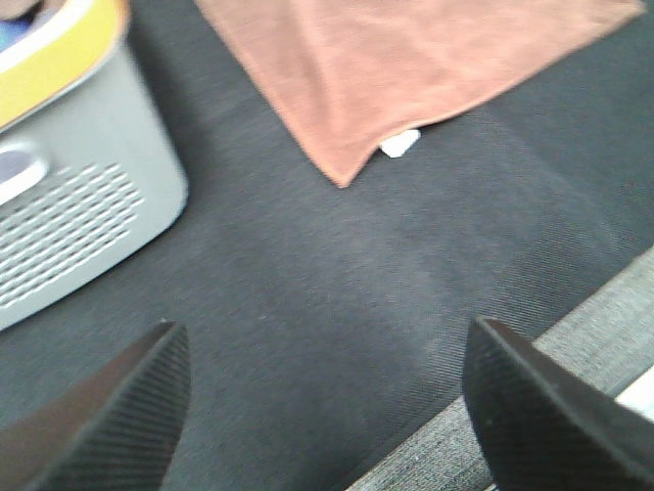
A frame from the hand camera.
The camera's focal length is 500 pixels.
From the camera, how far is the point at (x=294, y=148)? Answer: 42 centimetres
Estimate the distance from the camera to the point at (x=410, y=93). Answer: 43 centimetres
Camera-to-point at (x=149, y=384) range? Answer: 10 centimetres
